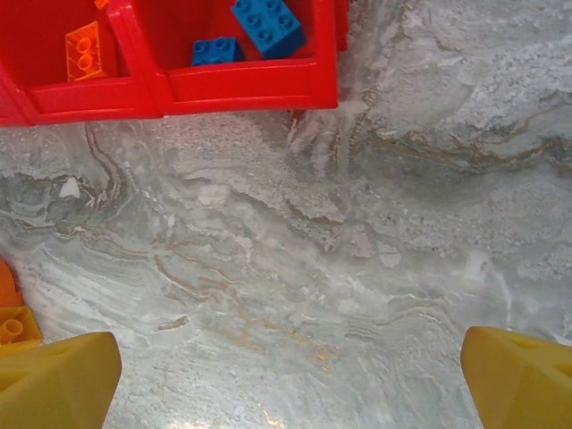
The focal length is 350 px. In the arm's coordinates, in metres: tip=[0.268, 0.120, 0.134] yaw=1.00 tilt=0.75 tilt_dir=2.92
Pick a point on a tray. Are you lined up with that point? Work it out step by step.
Tray: at (241, 88)
Going straight down, the gripper lands at: (351, 323)
Error right in the picture ≈ -0.051 m
Error up in the picture ≈ 0.137 m
Picture right, in the arm's axes = (cos(yaw), sin(yaw)) = (cos(1.00), sin(1.00)) = (0.540, 0.841)
Picture up, in the arm's axes = (-sin(yaw), cos(yaw)) = (-0.841, 0.540)
Move = error right × picture right + error up × picture up = -0.051 × (0.540, 0.841) + 0.137 × (-0.841, 0.540) = (-0.143, 0.031) m
Goal = tip + move = (0.268, 0.120) + (-0.143, 0.031) = (0.125, 0.151) m
Length of the move = √((-0.143)² + 0.031²) = 0.146 m
Lined up (within 0.02 m)? 0.146 ≥ 0.02, so no
